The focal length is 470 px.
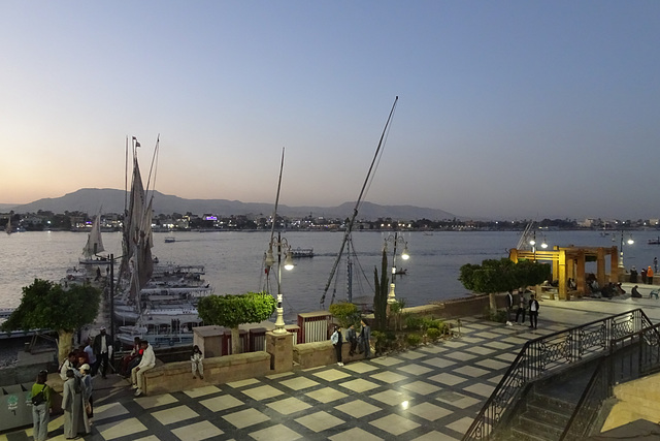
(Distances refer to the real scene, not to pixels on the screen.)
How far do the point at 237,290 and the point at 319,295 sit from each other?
1390 cm

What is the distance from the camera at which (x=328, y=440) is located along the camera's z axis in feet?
29.8

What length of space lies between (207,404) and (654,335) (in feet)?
33.9

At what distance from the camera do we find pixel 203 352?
1418 cm

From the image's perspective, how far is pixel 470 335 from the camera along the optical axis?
18.2 m

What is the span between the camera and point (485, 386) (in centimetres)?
1208

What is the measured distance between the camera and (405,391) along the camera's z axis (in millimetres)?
11742

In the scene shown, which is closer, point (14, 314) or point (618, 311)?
point (14, 314)

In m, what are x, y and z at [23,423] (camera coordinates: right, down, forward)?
(-6.23, 4.12, 9.62)

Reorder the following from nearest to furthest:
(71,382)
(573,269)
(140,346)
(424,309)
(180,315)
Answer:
(71,382) < (140,346) < (424,309) < (573,269) < (180,315)

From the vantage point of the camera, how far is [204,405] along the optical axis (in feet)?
35.6

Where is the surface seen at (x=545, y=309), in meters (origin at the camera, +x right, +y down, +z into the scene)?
(10.87, 4.48, 23.95)

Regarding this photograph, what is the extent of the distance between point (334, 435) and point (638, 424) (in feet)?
17.0

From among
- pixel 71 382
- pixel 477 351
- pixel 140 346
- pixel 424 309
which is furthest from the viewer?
pixel 424 309

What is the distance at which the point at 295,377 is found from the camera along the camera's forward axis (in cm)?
1302

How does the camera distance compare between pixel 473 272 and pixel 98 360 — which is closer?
pixel 98 360

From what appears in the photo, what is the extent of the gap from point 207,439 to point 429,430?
4.35m

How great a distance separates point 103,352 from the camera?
13.2 metres

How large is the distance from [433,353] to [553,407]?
20.1 feet

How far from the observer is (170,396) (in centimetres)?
1148

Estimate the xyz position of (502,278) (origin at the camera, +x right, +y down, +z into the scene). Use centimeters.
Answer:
(774, 259, 2123)

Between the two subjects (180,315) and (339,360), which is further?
(180,315)

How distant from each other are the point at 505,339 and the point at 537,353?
7288mm
